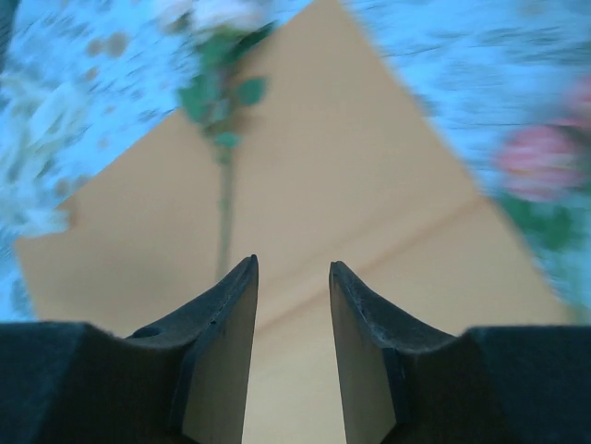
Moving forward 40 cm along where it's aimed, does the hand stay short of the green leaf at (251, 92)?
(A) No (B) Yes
A
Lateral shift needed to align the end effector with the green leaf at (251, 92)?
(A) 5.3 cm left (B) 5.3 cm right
A
